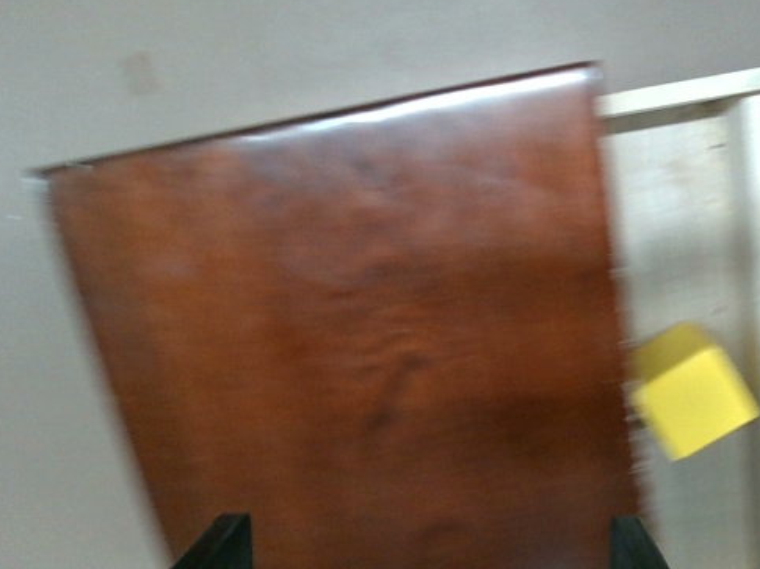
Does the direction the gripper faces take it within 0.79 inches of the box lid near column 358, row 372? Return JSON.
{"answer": false}

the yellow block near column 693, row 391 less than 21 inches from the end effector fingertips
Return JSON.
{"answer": true}

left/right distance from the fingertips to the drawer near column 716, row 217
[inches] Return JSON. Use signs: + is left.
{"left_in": -7.8}

